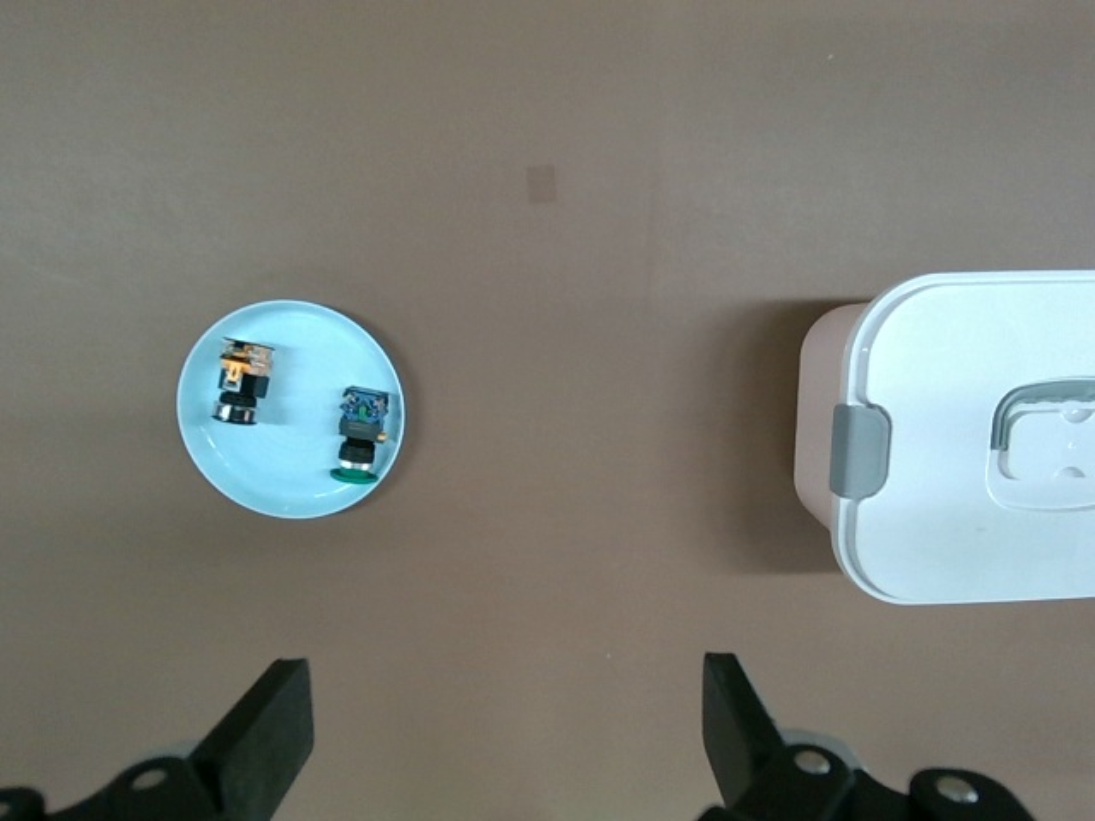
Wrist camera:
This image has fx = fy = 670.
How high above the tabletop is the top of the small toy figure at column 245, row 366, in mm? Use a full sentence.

The top of the small toy figure at column 245, row 366 is 39mm above the tabletop.

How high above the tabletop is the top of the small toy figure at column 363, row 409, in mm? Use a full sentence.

The top of the small toy figure at column 363, row 409 is 30mm above the tabletop.

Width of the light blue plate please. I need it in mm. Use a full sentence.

The light blue plate measures 186mm across.

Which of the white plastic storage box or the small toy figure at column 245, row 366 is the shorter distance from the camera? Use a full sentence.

Of the white plastic storage box and the small toy figure at column 245, row 366, the camera is closer to the white plastic storage box.

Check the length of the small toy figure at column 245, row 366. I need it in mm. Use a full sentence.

The physical length of the small toy figure at column 245, row 366 comes to roughly 66mm.

